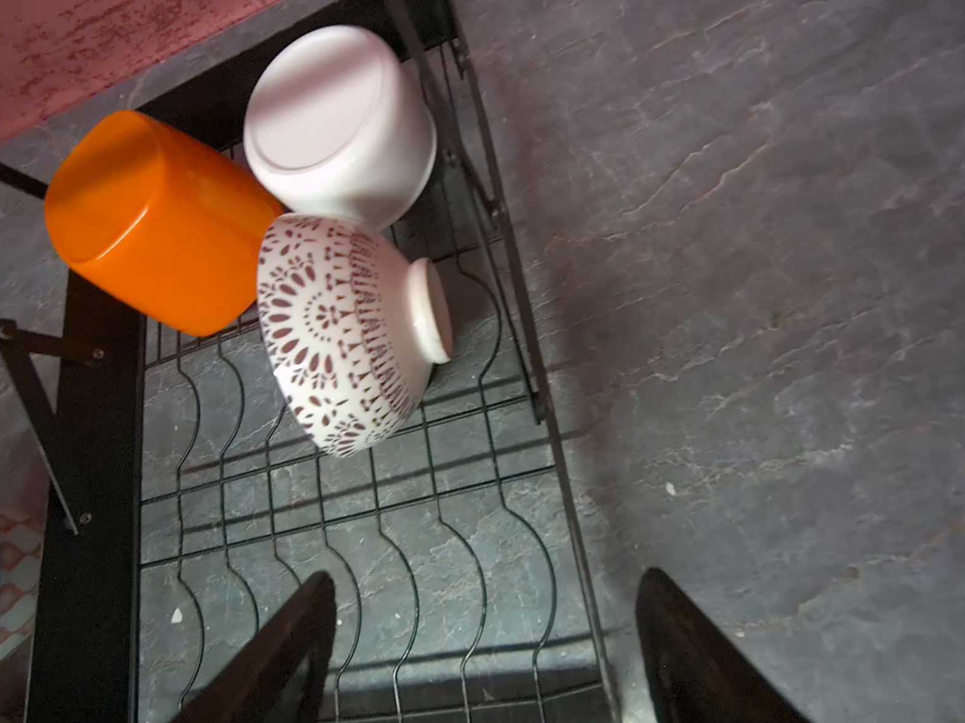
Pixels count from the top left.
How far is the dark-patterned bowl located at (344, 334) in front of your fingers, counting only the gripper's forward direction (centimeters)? ~8.8 centimeters
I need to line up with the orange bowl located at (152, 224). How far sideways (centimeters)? left by 16.8 centimeters
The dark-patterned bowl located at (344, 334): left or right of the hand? left
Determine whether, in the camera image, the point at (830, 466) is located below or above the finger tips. above
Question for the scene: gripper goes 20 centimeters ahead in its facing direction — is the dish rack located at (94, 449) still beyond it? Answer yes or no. no
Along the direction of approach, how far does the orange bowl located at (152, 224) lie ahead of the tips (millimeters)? ~163 millimeters
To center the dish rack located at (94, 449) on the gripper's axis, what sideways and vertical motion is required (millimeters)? left by 238 millimeters / down by 76 millimeters
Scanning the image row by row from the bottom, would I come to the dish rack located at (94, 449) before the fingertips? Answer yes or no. no
